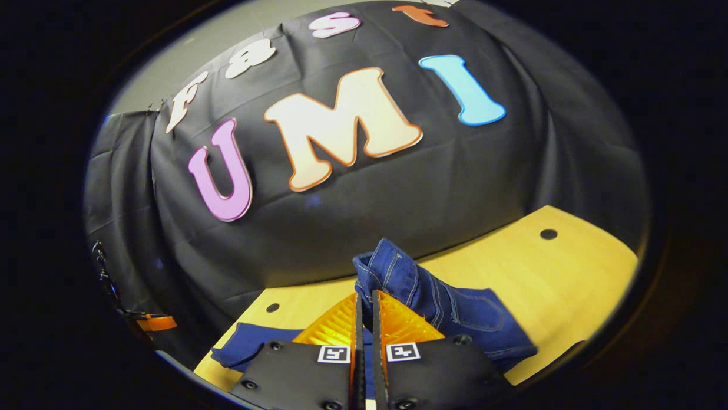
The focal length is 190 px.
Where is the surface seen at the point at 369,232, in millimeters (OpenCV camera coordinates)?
(15, 82, 497)

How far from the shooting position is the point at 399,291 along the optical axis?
0.424 feet

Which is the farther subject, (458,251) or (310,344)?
(458,251)

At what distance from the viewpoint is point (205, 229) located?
514 millimetres

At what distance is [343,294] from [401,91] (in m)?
0.62

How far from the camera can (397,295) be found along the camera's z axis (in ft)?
0.42

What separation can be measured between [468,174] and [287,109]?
52.6 cm

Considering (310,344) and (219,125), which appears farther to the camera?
(219,125)

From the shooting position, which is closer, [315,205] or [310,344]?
[310,344]

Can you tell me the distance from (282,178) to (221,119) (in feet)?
1.17

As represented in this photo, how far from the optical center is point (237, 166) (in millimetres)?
455

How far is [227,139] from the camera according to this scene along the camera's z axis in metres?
0.44

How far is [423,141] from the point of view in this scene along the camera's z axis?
0.42m

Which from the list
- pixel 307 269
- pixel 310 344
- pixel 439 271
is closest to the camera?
pixel 310 344

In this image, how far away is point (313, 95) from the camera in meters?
0.41

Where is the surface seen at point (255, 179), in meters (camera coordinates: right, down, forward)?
(-0.308, -0.085, 0.465)

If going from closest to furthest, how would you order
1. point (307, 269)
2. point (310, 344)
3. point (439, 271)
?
point (310, 344) → point (439, 271) → point (307, 269)

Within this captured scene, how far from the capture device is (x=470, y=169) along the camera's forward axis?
1.405 ft

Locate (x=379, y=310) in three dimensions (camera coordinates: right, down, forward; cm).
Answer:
(0.9, 7.1, 9.5)

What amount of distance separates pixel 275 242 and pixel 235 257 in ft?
0.72

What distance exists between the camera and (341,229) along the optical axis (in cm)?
49.8

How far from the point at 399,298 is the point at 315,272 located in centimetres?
48.7

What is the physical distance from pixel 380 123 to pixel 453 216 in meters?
0.33
